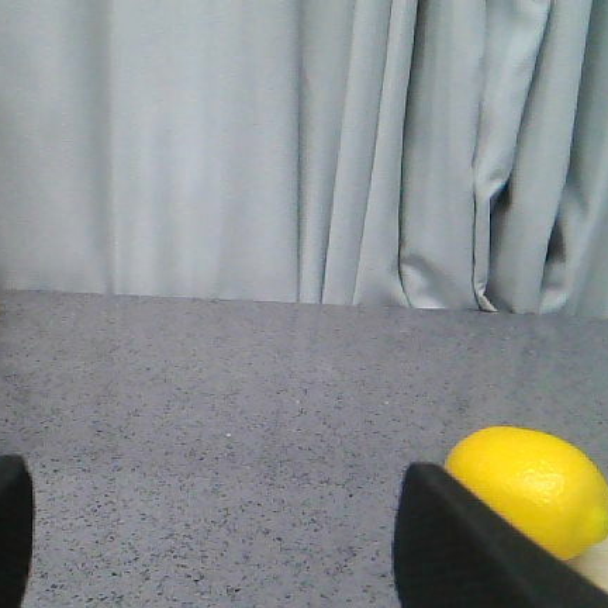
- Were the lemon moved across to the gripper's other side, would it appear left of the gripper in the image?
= yes
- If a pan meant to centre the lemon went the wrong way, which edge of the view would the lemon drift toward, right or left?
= right
